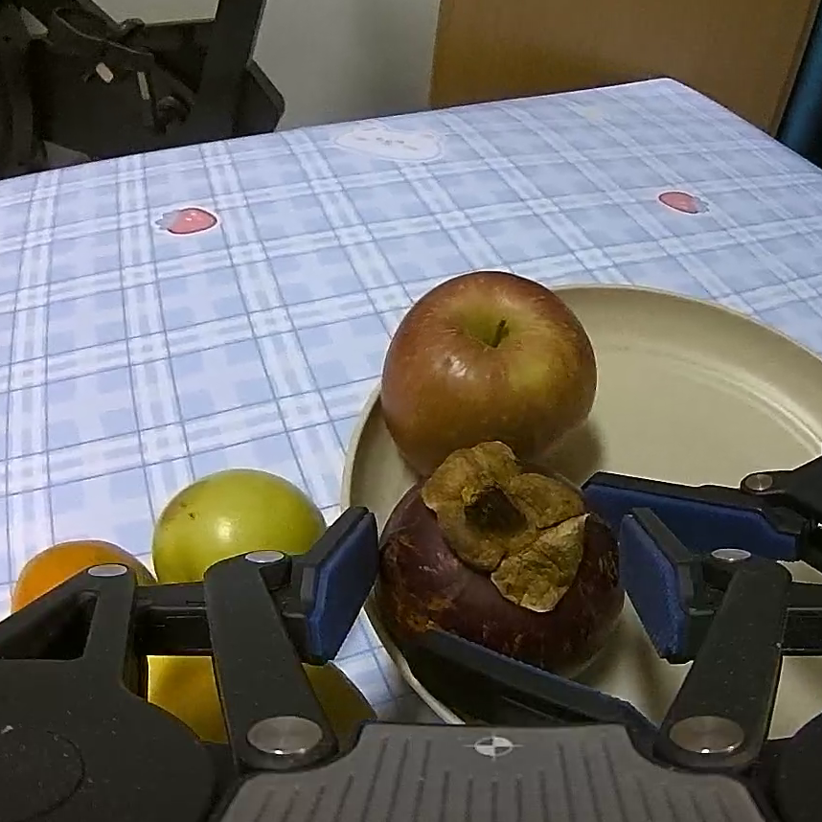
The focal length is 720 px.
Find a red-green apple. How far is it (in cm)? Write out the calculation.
Pixel: (490, 369)
Edges: (380, 385), (593, 351)
Apparent size = √((593 − 380)² + (385 − 351)²) = 216 px
Real size ≈ 6.0 cm
Distance from the camera = focal length × real size / apparent size = 720 × 6.0 / 216 = 20.0 cm
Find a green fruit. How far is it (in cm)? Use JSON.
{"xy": [237, 522], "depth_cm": 15.6}
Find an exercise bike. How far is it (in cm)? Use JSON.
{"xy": [79, 24], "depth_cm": 63.7}
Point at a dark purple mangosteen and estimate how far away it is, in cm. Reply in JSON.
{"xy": [500, 570], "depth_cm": 13.8}
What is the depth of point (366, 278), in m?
0.301
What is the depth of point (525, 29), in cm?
54.1
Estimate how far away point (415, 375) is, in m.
0.188
